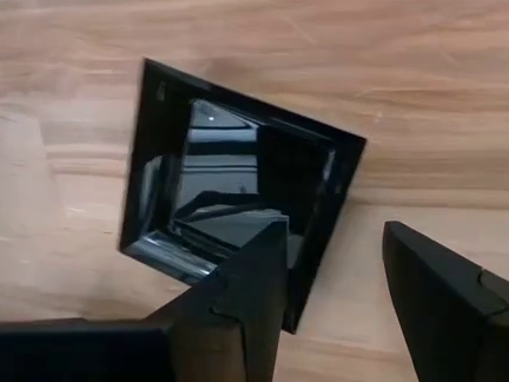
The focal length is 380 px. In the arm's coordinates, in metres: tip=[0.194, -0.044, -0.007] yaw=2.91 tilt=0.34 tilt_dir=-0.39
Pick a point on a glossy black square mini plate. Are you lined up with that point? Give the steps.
Glossy black square mini plate: pixel (240, 165)
Going straight down, the gripper lands at: (347, 224)
Offset right in the picture ≈ -0.034 m
Offset up in the picture ≈ 0.016 m
Picture right, in the arm's axes = (cos(yaw), sin(yaw)) = (cos(2.91), sin(2.91)) = (-0.973, 0.230)
Picture up, in the arm's axes = (-sin(yaw), cos(yaw)) = (-0.230, -0.973)
Move = offset right × picture right + offset up × picture up = -0.034 × (-0.973, 0.230) + 0.016 × (-0.230, -0.973) = (0.029, -0.023) m
Target = tip + move = (0.194, -0.044) + (0.029, -0.023) = (0.223, -0.067) m
Length of the move = √(0.029² + (-0.023)²) = 0.037 m
Lined up (within 0.02 m)? 0.037 ≥ 0.02, so no
